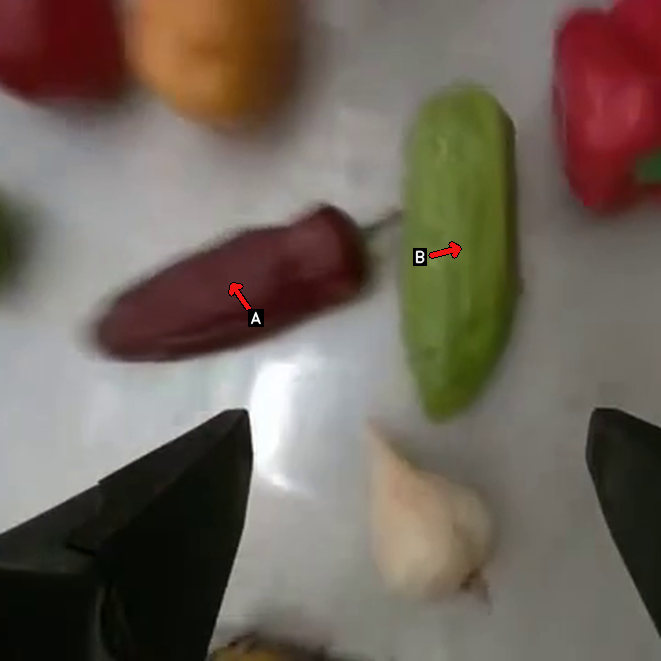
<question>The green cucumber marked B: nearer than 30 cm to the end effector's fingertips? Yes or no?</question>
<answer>Yes.</answer>
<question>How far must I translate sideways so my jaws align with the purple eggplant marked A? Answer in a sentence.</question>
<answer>Compared with the fingertips, the purple eggplant marked A sits off to the side by 6.1 cm left.</answer>
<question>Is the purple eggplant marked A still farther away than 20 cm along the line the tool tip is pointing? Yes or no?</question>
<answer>No.</answer>
